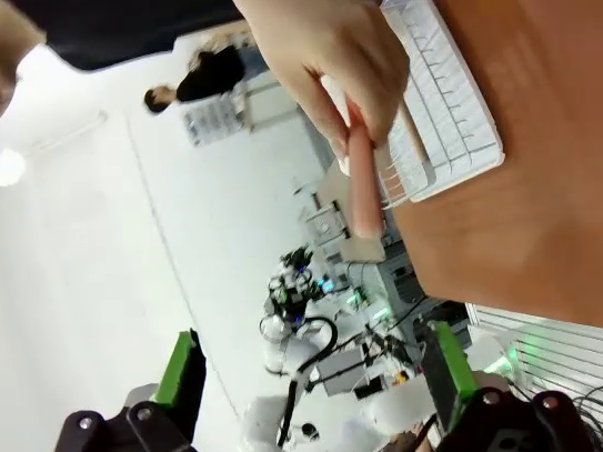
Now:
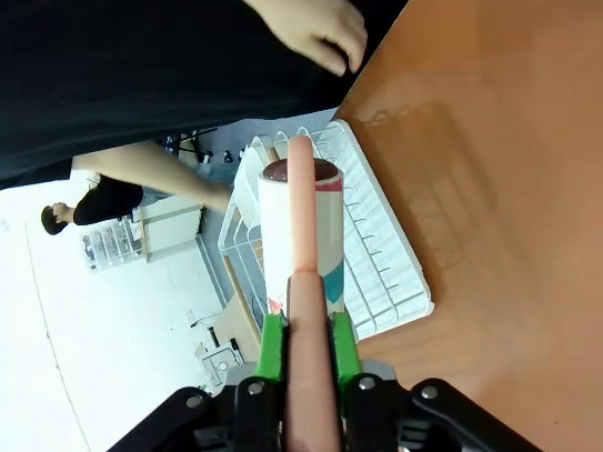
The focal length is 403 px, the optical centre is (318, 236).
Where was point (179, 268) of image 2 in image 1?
[282, 138]
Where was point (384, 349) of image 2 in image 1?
[466, 198]
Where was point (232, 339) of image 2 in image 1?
[334, 201]
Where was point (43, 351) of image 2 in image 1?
[151, 227]
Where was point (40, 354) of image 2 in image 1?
[147, 230]
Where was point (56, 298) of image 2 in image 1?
[161, 175]
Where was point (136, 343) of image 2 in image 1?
[241, 212]
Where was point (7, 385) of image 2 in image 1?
[115, 264]
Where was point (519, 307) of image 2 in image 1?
[572, 160]
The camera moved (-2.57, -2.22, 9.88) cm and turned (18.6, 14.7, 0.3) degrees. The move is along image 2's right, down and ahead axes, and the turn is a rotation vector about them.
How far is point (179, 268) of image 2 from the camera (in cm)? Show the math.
In image 1: (282, 138)
Lens distortion: too large to triangulate
Depth by eye ≈ 557.2 cm
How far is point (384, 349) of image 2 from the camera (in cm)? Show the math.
In image 1: (466, 198)
Lens distortion: too large to triangulate
Depth by eye ≈ 67.1 cm
